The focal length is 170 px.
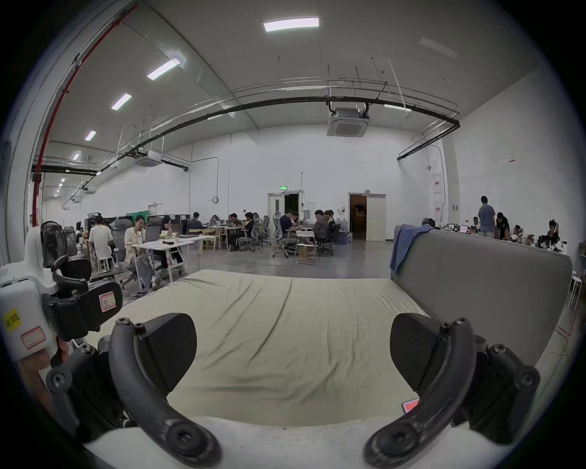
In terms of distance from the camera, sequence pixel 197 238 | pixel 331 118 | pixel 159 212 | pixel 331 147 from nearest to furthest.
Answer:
pixel 197 238 < pixel 331 118 < pixel 331 147 < pixel 159 212

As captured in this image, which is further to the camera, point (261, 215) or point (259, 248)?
point (261, 215)

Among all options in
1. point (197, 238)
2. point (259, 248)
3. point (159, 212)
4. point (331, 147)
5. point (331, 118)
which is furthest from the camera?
point (159, 212)

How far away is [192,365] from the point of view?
49.3cm

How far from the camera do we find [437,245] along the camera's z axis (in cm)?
77.1

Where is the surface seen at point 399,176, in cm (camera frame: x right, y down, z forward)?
(478.2, -259.5, 659.0)

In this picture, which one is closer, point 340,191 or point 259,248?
point 259,248

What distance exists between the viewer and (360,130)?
12.191ft

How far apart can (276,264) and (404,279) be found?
3.029m

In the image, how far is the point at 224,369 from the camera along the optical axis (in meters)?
0.509

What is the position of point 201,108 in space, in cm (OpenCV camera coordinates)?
(-241.6, -334.7, 339.3)

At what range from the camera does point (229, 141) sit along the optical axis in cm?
750.3

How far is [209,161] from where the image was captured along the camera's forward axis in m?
7.741

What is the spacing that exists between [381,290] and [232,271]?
9.558ft

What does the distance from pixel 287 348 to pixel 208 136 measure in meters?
9.711

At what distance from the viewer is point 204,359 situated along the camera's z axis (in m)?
0.545

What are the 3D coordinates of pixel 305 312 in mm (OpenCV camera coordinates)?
(79, 473, 987)

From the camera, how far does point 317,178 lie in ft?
23.557

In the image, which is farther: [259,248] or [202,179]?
[202,179]

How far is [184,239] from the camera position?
2.268m

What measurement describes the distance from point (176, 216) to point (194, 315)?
27.390 ft

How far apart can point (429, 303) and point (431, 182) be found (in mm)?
8415

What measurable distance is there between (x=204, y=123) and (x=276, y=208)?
16.836 ft
